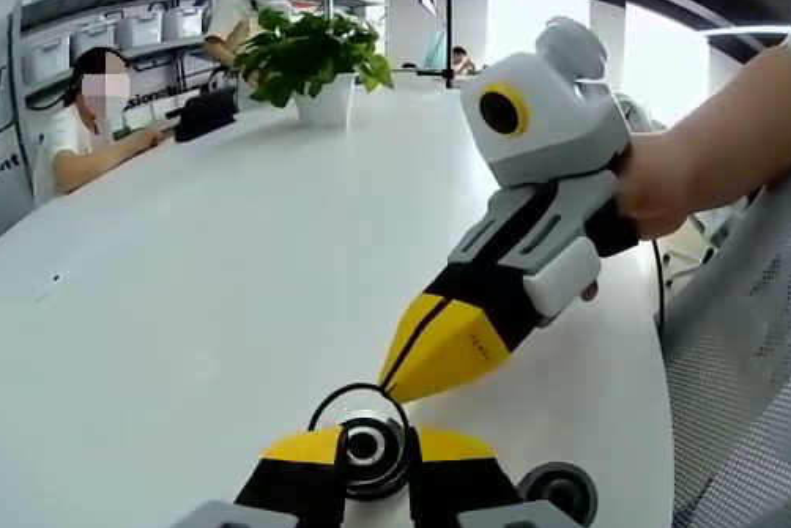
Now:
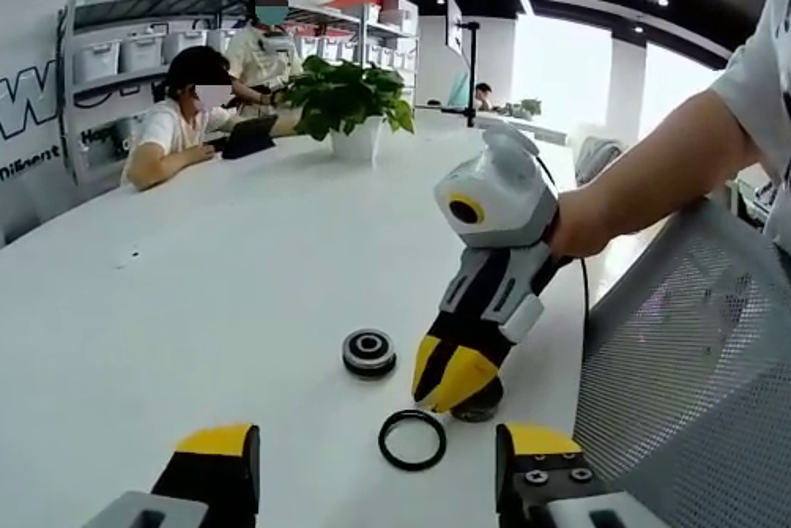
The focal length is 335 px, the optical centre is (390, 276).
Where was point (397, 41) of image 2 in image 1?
[366, 9]
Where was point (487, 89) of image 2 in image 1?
[462, 52]
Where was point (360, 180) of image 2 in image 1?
[333, 148]
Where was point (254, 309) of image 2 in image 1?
[182, 362]
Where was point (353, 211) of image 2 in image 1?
[324, 188]
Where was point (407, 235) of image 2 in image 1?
[400, 216]
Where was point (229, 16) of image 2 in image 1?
out of view
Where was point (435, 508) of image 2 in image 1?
out of view
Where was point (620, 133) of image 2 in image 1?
hidden
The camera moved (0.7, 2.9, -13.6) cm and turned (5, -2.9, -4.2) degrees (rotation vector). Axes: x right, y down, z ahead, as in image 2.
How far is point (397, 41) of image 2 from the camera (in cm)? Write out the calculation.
Match in image 1: (366, 9)
Lens distortion: too large to triangulate
Depth ≈ 375.5 cm
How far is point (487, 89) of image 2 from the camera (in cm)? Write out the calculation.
Match in image 1: (462, 52)
Lens distortion: too large to triangulate
Depth ≈ 387.8 cm
